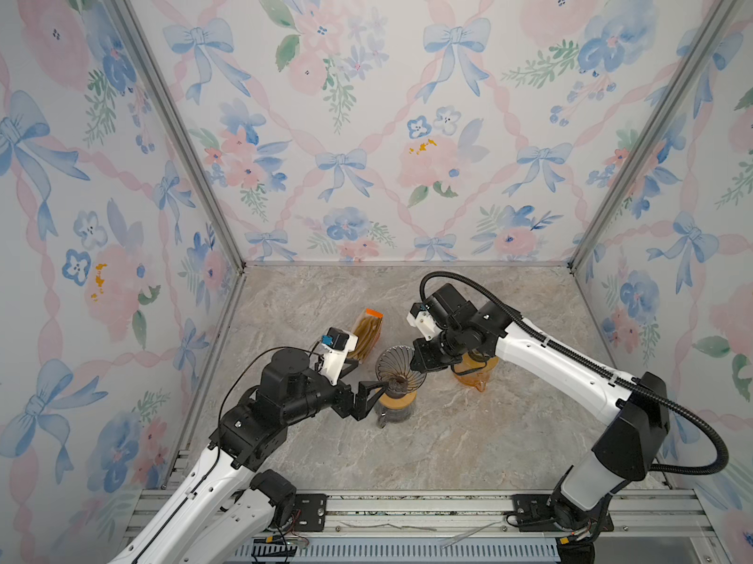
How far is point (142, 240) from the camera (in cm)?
78.2
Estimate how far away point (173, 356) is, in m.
0.900
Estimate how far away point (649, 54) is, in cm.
79.4
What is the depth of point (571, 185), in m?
1.060
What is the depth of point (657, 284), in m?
0.913
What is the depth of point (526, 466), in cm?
82.3
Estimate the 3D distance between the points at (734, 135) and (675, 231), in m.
0.220
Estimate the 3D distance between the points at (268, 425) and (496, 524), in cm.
55.6
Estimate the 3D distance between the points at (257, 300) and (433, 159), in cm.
69.9
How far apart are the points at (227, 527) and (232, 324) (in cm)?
64.9
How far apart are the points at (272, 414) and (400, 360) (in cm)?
33.7
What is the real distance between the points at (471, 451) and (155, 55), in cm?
117.0
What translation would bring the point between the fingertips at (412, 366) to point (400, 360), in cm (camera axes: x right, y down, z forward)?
-2.6, -1.3, 0.5
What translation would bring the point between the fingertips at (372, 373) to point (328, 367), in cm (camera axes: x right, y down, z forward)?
-7.2, -2.7, -8.4
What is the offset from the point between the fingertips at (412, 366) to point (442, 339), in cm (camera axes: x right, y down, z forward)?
4.8, -7.4, -12.0
